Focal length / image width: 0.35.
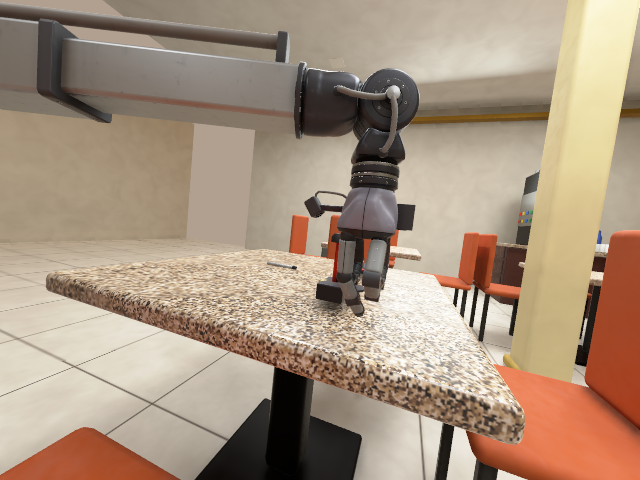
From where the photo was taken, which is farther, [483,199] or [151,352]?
[483,199]

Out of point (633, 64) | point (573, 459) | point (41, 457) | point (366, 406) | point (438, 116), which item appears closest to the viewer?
point (41, 457)

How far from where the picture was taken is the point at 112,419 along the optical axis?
1044 mm

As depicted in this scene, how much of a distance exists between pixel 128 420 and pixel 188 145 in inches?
320.37

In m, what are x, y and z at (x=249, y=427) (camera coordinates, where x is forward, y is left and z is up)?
(1.042, 0.300, -0.799)

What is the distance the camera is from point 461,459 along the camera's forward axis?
40.64 inches

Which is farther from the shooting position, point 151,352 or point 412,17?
point 412,17

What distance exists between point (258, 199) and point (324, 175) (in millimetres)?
1974

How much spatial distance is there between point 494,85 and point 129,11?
5.75 m

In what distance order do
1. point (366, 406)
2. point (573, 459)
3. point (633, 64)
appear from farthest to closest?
point (633, 64)
point (366, 406)
point (573, 459)

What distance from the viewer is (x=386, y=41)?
3.48 m

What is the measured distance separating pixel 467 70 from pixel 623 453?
492.5 centimetres

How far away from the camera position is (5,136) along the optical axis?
4.18 m

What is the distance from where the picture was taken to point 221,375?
1.40 m

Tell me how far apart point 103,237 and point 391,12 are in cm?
708.2

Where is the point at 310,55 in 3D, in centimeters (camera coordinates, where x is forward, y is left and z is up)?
(394.5, 15.3, 297.5)

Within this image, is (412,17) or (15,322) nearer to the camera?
(15,322)

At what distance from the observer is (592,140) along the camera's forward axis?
1.49m

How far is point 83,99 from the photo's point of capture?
0.29 meters

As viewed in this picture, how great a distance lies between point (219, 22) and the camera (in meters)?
3.46

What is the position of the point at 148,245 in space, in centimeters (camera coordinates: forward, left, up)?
(568.2, 398.2, -12.8)

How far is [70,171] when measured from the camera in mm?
5028

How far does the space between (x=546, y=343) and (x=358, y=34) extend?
13.412 feet
